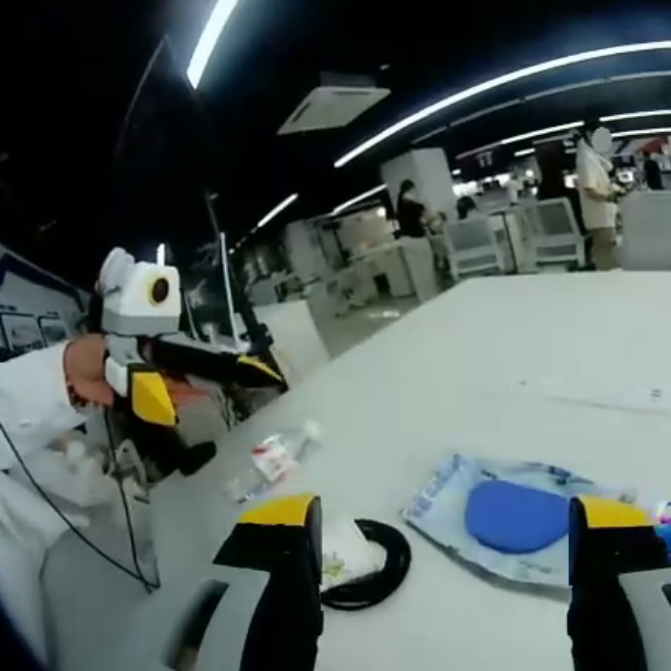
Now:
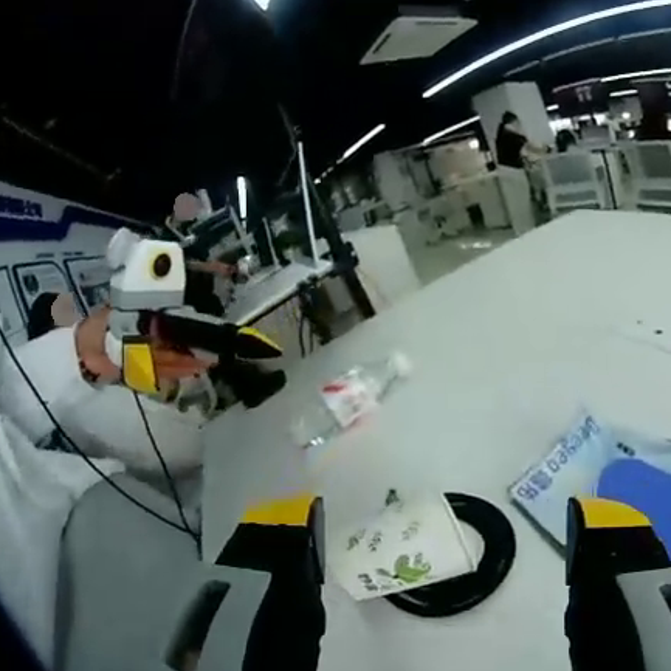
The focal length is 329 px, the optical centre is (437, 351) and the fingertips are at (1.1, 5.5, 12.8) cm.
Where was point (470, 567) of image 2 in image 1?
[376, 568]
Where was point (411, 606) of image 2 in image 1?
[330, 601]
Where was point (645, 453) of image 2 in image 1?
[505, 474]
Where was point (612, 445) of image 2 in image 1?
[478, 472]
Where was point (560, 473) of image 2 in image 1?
[437, 497]
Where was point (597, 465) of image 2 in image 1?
[466, 488]
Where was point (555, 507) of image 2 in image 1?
[437, 522]
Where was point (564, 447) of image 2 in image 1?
[438, 478]
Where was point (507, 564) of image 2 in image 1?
[405, 564]
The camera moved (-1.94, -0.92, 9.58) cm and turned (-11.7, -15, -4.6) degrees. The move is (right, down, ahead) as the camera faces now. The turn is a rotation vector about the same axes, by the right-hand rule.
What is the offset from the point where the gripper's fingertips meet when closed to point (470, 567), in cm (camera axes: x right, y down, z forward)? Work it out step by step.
Match in image 1: (376, 568)
Lens distortion: large, but it has little effect on this depth
Corrected for the turn = (376, 568) rotated by (11.7, 15, 4.6) degrees = (452, 477)
Parallax in y = 477 - 567 = -90 px
Pixels from centre = 477 - 351 = 126 px
Depth = (focal length · move down - pixels from centre · move ahead) / parallax = (329 · (-0.92) - 126 · 9.58) / (-90) = (-302.68 - 1207.08) / (-90) = -1509.76 / (-90) = 16.8 cm
Right of the camera ≈ 2.0 cm
Down from the camera ≈ 13.2 cm
From the fingertips = (right, down, depth) - fingertips = (2.0, 13.2, 16.8) - (1.1, 5.5, 12.8) = (0.9, 7.7, 4.0) cm
Between the fingers? no
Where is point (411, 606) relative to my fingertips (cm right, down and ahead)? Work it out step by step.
Match in image 1: (330, 601)
Lens distortion: too large to triangulate
Depth by eye ≈ 17.4 cm
Right of the camera ≈ -1.8 cm
Down from the camera ≈ 17.4 cm
From the fingertips = (right, down, depth) - fingertips = (-1.8, 17.4, 17.4) - (1.1, 5.5, 12.8) = (-2.9, 11.9, 4.6) cm
Between the fingers? no
